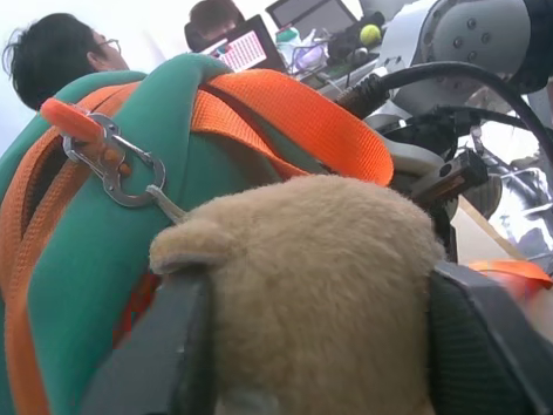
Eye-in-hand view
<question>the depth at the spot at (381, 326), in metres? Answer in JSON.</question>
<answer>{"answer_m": 0.084}</answer>
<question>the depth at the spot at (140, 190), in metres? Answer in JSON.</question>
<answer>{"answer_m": 0.114}</answer>
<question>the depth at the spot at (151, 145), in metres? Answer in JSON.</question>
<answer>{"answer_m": 0.122}</answer>
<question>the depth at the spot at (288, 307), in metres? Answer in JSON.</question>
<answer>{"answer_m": 0.082}</answer>
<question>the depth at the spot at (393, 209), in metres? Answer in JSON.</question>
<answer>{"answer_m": 0.084}</answer>
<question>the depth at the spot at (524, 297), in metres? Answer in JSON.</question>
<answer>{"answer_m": 0.348}</answer>
